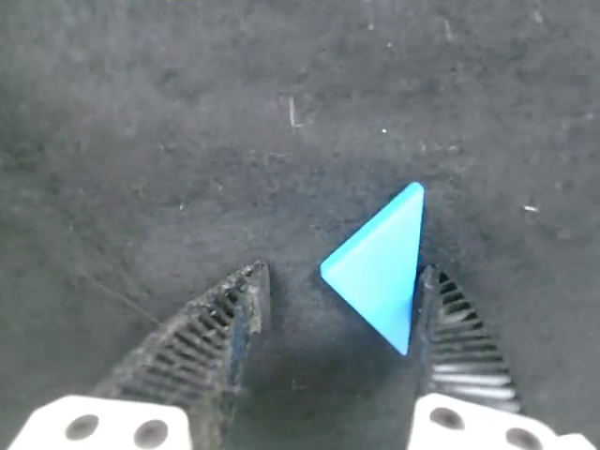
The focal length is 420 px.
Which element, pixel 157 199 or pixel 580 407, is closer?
pixel 157 199

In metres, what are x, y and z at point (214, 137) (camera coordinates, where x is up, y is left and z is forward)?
(0.023, 0.022, 0.116)

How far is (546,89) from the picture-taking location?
0.398ft

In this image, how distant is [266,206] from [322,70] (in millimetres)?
40

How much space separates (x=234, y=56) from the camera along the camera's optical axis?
4.39 inches

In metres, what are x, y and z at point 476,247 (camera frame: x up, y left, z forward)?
(-0.008, -0.056, 0.132)

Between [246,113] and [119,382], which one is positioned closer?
[119,382]

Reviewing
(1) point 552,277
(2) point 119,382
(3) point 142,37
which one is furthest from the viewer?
(1) point 552,277

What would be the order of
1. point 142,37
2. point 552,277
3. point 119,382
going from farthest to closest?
point 552,277 → point 142,37 → point 119,382

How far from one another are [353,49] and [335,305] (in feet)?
0.24

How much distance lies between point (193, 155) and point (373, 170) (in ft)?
0.17

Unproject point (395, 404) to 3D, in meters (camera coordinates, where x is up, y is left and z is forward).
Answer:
(-0.062, -0.034, 0.144)

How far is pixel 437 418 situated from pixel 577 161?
3.75 inches

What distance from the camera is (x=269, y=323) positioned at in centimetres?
13.1

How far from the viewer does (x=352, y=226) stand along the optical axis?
0.13 metres

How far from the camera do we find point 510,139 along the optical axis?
12.4 cm

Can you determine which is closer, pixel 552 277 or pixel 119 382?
pixel 119 382

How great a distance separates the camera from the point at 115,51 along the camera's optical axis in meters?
0.11

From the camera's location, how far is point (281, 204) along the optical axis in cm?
12.3

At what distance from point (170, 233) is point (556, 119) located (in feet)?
0.38

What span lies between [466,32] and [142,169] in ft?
0.31

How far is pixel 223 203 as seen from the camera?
0.12 m

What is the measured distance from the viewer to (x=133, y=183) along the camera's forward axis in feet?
0.39
